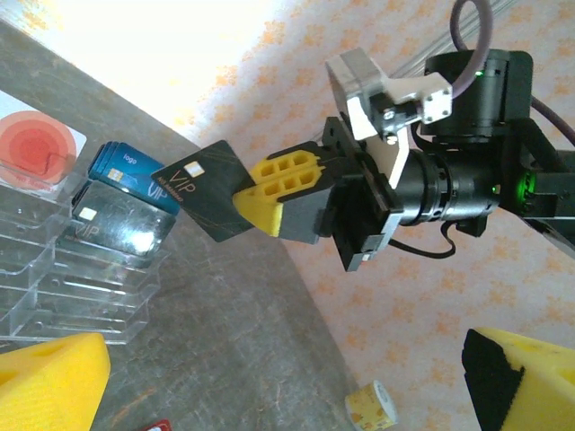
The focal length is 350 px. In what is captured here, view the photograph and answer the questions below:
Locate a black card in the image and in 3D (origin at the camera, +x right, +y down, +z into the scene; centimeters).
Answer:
(199,190), at (-5.5, -1.7, 23.4)

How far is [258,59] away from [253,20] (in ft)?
0.27

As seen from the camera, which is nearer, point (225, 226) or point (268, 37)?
point (225, 226)

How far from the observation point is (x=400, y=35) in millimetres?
816

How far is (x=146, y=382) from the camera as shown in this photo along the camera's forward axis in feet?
1.04

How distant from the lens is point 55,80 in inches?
19.26

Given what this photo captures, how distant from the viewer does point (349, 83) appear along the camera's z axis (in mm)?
192

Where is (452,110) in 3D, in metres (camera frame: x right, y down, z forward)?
(0.122, -0.076, 0.253)

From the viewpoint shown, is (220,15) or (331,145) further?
(220,15)

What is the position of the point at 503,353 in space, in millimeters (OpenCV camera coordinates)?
(48, 30, 77)

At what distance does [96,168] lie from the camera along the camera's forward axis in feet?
0.91

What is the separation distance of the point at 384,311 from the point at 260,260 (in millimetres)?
311

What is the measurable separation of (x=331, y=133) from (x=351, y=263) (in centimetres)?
10.0

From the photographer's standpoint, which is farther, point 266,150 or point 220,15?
point 266,150

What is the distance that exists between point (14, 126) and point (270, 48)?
564 mm

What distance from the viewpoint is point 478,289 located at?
71.2cm

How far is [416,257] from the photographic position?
30.99 inches

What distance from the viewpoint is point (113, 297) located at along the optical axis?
0.34m
